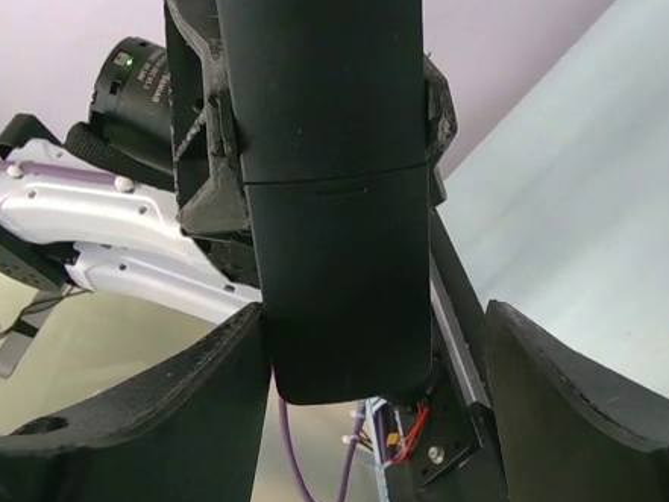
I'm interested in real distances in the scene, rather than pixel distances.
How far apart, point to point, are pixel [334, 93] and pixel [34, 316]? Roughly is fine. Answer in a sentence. The distance separating pixel [334, 93] and pixel [34, 316] is roughly 835 millimeters.
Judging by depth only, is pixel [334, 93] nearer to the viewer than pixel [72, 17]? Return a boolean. true
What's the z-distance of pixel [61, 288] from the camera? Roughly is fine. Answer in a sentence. Measured from the camera, pixel [61, 288] is 489 millimeters away.
